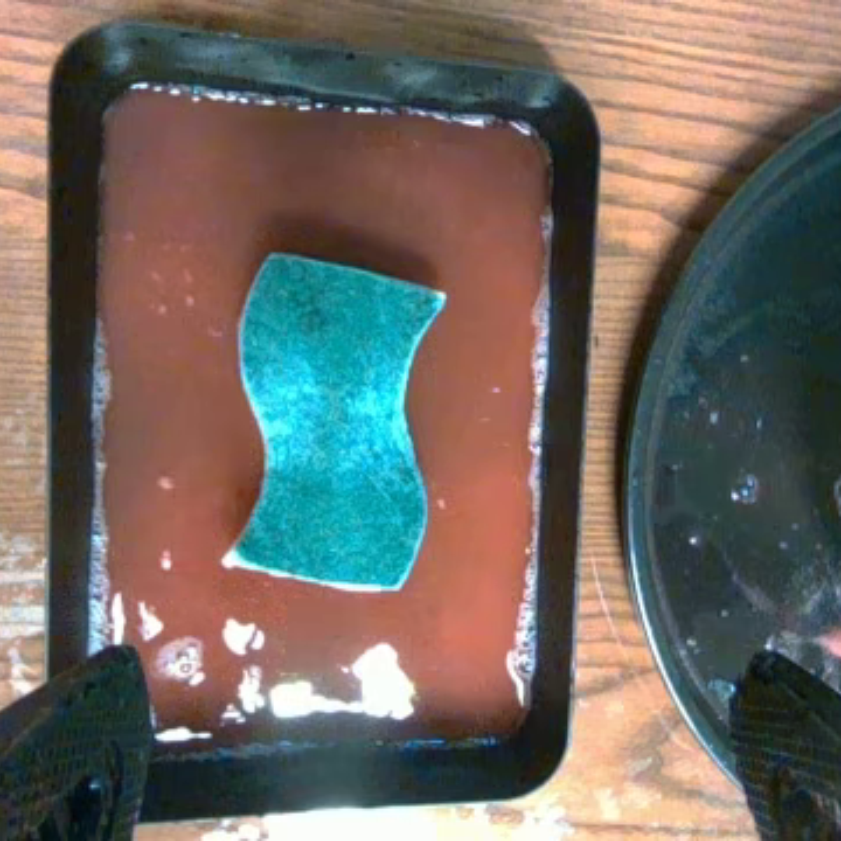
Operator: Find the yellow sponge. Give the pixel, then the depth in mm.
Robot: This image doesn't seem to have a yellow sponge in it.
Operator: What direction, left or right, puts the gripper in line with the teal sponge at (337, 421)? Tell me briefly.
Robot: Horizontally, the teal sponge at (337, 421) is offset from the gripper to the left.
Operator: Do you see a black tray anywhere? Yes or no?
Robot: Yes.
